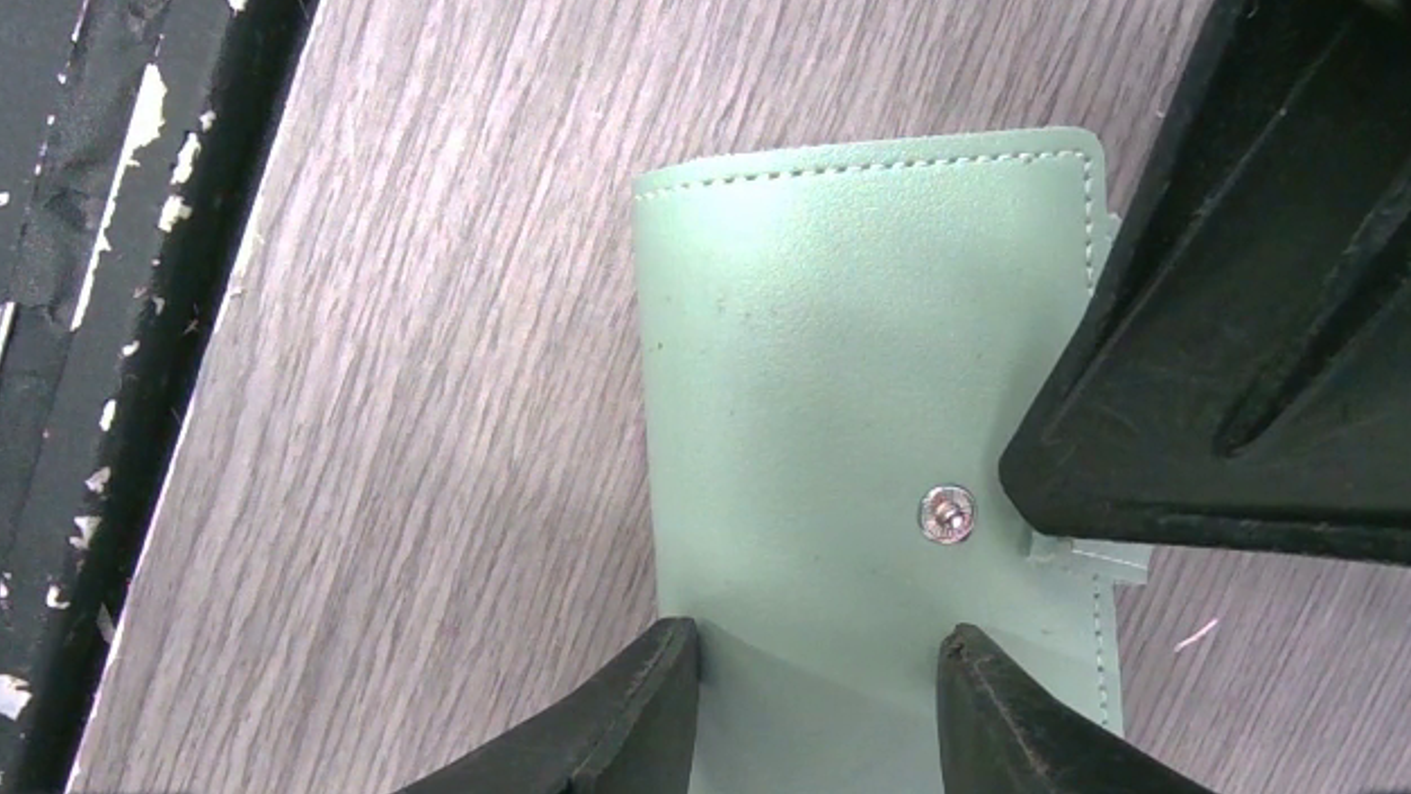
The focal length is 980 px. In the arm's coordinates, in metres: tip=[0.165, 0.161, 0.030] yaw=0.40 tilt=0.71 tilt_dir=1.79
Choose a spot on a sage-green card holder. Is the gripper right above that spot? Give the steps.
Sage-green card holder: at (866, 276)
Spot straight below the gripper: (811, 644)
Gap right in the image: about 0.008 m
Gap up in the image: about 0.055 m
Image right, in the arm's axes = (cos(yaw), sin(yaw)) = (cos(0.40), sin(0.40)) = (0.921, 0.389)
Image up, in the arm's axes = (-sin(yaw), cos(yaw)) = (-0.389, 0.921)
Move = gap right * image right + gap up * image up = 0.008 * (0.921, 0.389) + 0.055 * (-0.389, 0.921) = (-0.014, 0.054) m
New position = tip + move = (0.165, 0.161) + (-0.014, 0.054) = (0.151, 0.215) m
Distance to move = sqrt((-0.014)^2 + 0.054^2) = 0.056 m
Lined up (within 0.02 m)? 0.056 >= 0.02, so no
